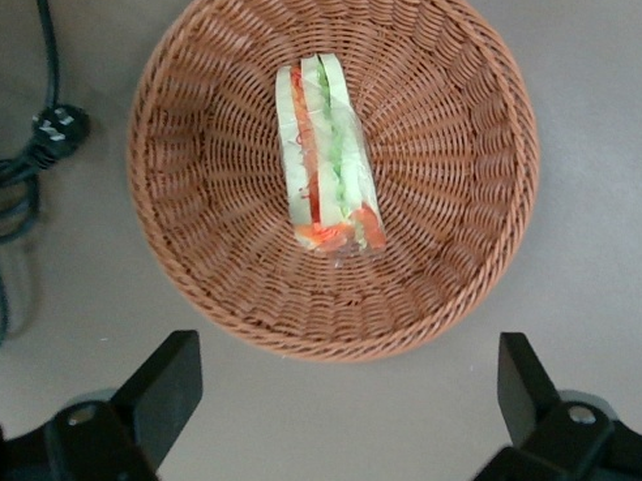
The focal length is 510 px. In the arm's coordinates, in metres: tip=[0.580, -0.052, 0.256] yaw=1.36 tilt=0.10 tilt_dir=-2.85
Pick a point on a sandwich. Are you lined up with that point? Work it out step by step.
Sandwich: at (325, 172)
Spot straight below the gripper: (383, 236)
Offset right in the picture: about -0.033 m
Offset up in the picture: about 0.044 m
Picture right, in the arm's axes = (cos(yaw), sin(yaw)) = (cos(1.36), sin(1.36)) = (0.209, 0.978)
Picture up, in the arm's axes = (-sin(yaw), cos(yaw)) = (-0.978, 0.209)
Move = offset right * picture right + offset up * picture up = -0.033 * (0.209, 0.978) + 0.044 * (-0.978, 0.209) = (-0.050, -0.023) m
New position = tip + move = (0.580, -0.052) + (-0.050, -0.023) = (0.530, -0.075) m
Distance to move = sqrt((-0.050)^2 + (-0.023)^2) = 0.055 m
Lined up (within 0.02 m)? 0.055 >= 0.02, so no
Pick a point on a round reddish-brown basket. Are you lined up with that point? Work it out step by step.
Round reddish-brown basket: at (493, 93)
Spot straight below the gripper: (383, 236)
Offset right in the picture: about 0.077 m
Offset up in the picture: about 0.095 m
Picture right, in the arm's axes = (cos(yaw), sin(yaw)) = (cos(1.36), sin(1.36)) = (0.209, 0.978)
Picture up, in the arm's axes = (-sin(yaw), cos(yaw)) = (-0.978, 0.209)
Move = offset right * picture right + offset up * picture up = 0.077 * (0.209, 0.978) + 0.095 * (-0.978, 0.209) = (-0.077, 0.095) m
New position = tip + move = (0.580, -0.052) + (-0.077, 0.095) = (0.503, 0.043) m
Distance to move = sqrt((-0.077)^2 + 0.095^2) = 0.122 m
Lined up (within 0.02 m)? 0.122 >= 0.02, so no
